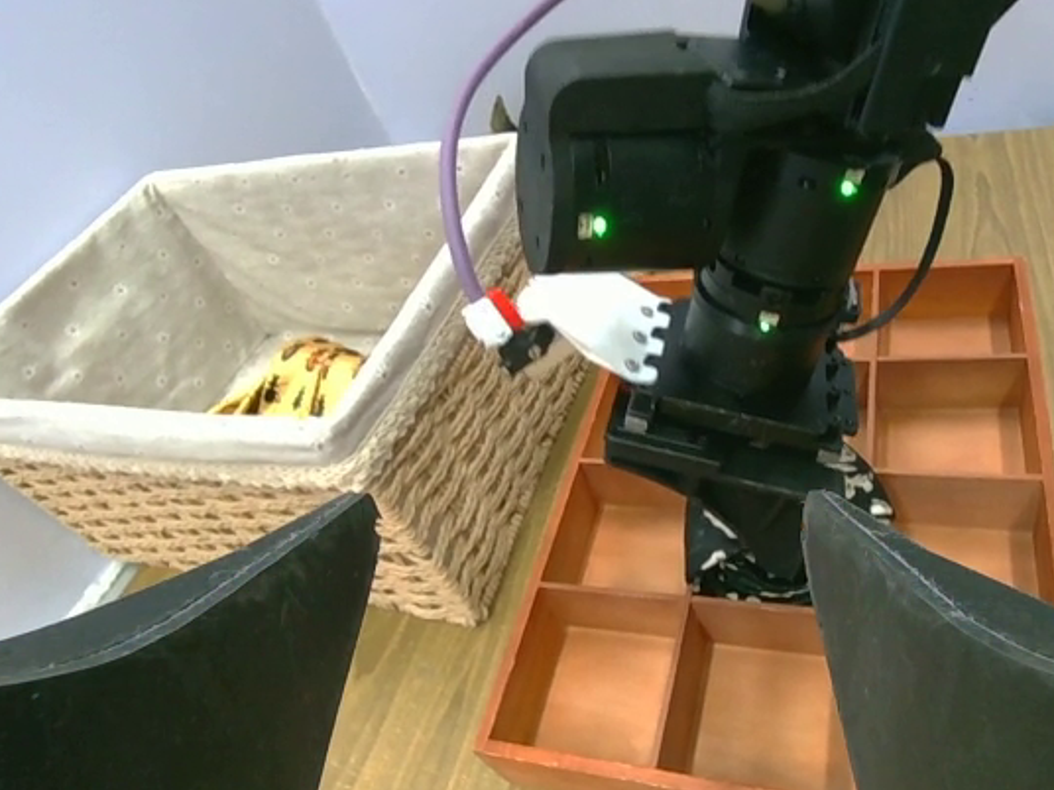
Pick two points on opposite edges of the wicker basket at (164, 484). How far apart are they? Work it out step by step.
Real size ≈ 39.1 cm
Opposite edges: (6, 301), (566, 408)
Size in the image = √((566 - 6)² + (408 - 301)²) = 570 px
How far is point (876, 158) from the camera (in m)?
0.240
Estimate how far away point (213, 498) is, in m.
0.434
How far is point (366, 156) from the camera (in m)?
0.529
